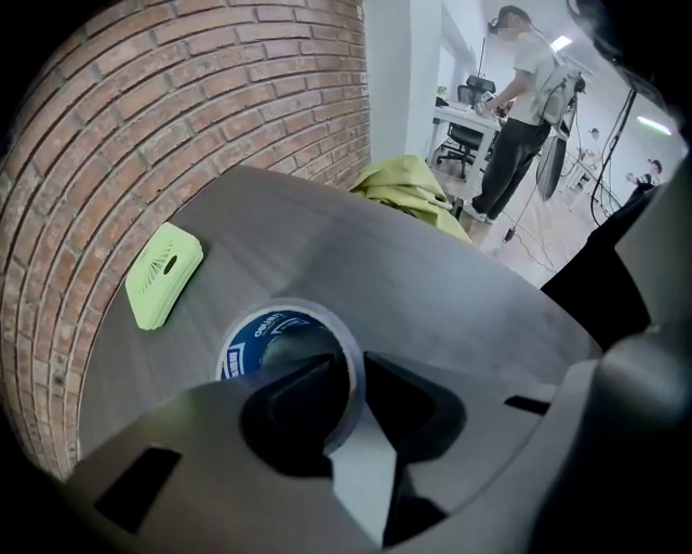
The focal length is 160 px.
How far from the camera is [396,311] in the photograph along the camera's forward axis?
0.425 ft

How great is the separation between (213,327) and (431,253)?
0.764ft

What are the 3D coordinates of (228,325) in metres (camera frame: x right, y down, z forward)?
(-0.115, 0.046, 0.135)

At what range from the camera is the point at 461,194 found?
1.393 meters

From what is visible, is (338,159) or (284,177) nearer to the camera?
(284,177)

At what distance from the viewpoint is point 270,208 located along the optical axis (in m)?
0.210

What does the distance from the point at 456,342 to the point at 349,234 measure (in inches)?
5.65

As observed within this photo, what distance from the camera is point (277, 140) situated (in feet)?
1.239

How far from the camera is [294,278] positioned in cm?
15.3

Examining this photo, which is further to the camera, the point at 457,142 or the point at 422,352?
the point at 457,142

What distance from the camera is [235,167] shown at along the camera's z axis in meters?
0.324

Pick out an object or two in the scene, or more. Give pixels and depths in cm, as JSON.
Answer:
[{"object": "dark table", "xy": [433, 291], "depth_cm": 13.4}]

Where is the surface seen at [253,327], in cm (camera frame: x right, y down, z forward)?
(-6.9, 3.7, 10.8)

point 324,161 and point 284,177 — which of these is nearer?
point 284,177

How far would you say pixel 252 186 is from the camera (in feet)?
0.824

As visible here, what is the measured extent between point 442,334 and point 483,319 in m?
0.044

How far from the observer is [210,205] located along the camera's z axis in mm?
247

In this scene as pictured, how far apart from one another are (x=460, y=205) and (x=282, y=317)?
737 mm
